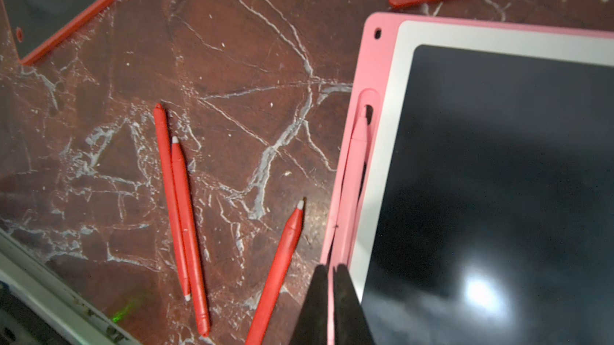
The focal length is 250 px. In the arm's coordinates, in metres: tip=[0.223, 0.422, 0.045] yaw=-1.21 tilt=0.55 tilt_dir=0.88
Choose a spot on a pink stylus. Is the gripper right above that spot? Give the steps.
Pink stylus: pixel (354, 179)
Going straight down, the gripper lands at: (345, 249)
Offset right in the image ≈ 0.003 m
Offset up in the image ≈ 0.032 m
Image right, in the arm's axes = (cos(yaw), sin(yaw)) = (cos(-1.21), sin(-1.21)) = (0.353, -0.936)
Image up, in the arm's axes = (-sin(yaw), cos(yaw)) = (0.936, 0.353)
Move = offset right · image right + offset up · image up = 0.003 · (0.353, -0.936) + 0.032 · (0.936, 0.353) = (0.031, 0.008) m
New position = tip + move = (0.223, 0.422) + (0.031, 0.008) = (0.254, 0.430) m
Distance to move = √(0.031² + 0.008²) = 0.032 m
Lined up (within 0.02 m)? 0.032 ≥ 0.02, so no
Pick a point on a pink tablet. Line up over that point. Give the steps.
Pink tablet: pixel (368, 53)
Going straight down, the gripper lands at: (345, 249)
Offset right in the image ≈ 0.010 m
Offset up in the image ≈ 0.087 m
Image right, in the arm's axes = (cos(yaw), sin(yaw)) = (cos(-1.21), sin(-1.21)) = (0.353, -0.936)
Image up, in the arm's axes = (-sin(yaw), cos(yaw)) = (0.936, 0.353)
Move = offset right · image right + offset up · image up = 0.010 · (0.353, -0.936) + 0.087 · (0.936, 0.353) = (0.085, 0.021) m
New position = tip + move = (0.223, 0.422) + (0.085, 0.021) = (0.308, 0.443) m
Distance to move = √(0.085² + 0.021²) = 0.088 m
Lined up before the move (within 0.02 m)? 0.088 ≥ 0.02, so no
